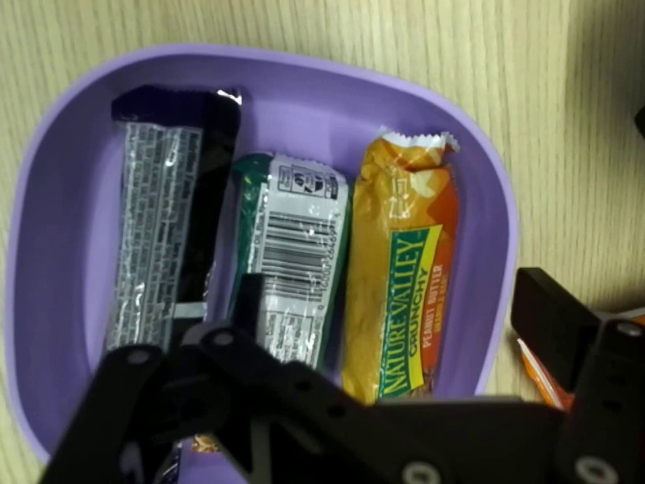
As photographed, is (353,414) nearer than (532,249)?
Yes

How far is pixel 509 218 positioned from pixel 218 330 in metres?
0.124

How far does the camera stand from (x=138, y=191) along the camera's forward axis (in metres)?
0.166

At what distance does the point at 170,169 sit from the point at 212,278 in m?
0.050

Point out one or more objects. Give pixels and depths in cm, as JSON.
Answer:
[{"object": "purple tray", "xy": [261, 53], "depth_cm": 16.1}, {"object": "orange-and-yellow granola bar", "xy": [401, 269], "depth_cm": 17.5}, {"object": "green-and-white bar", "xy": [297, 249], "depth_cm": 17.8}, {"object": "dark-wrapped bar", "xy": [159, 221], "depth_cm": 17.1}]

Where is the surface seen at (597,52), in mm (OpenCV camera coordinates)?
(115, -80, 210)

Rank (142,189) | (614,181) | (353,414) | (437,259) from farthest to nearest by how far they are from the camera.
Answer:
1. (614,181)
2. (437,259)
3. (142,189)
4. (353,414)

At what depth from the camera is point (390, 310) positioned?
6.99 inches

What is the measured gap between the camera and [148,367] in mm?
101

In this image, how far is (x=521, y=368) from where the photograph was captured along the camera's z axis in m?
0.241

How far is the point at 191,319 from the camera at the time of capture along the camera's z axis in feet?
0.621

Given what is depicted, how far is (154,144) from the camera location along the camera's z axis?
0.545 feet

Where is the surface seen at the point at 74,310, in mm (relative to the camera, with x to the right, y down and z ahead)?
(-102, 28, 197)

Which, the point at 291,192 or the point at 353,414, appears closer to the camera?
the point at 353,414

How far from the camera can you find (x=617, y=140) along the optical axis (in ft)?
0.724

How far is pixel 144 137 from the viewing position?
0.165m

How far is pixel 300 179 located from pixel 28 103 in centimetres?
10.8
